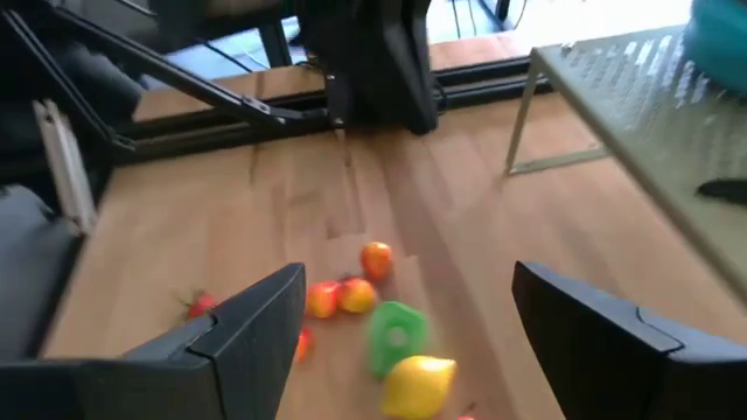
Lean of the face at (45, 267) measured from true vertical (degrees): 84
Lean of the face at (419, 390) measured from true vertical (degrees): 74
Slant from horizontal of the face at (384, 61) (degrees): 85
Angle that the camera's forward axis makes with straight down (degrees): 39
